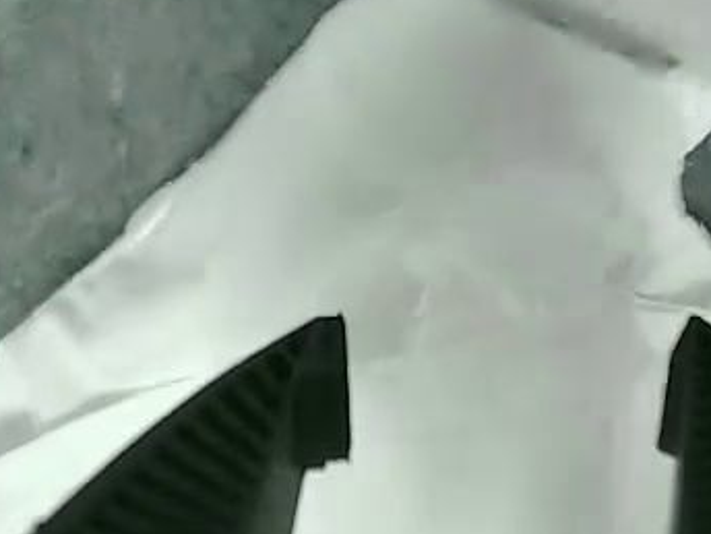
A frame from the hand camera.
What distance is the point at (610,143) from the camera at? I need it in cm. 23.7
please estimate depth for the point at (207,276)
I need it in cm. 26.2
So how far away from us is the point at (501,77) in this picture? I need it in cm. 24.1
